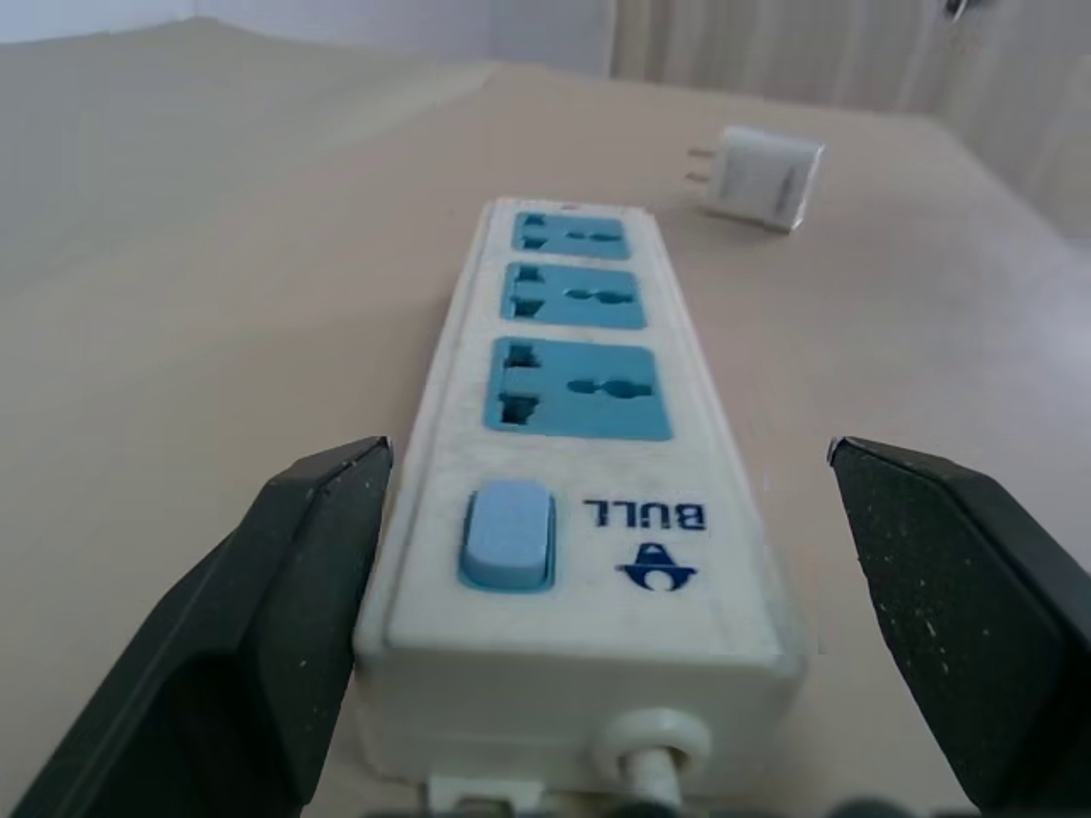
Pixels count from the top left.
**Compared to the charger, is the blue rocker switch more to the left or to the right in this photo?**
left

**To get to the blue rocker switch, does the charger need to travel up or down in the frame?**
down

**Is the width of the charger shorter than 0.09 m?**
yes

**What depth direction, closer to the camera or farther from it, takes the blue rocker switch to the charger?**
farther

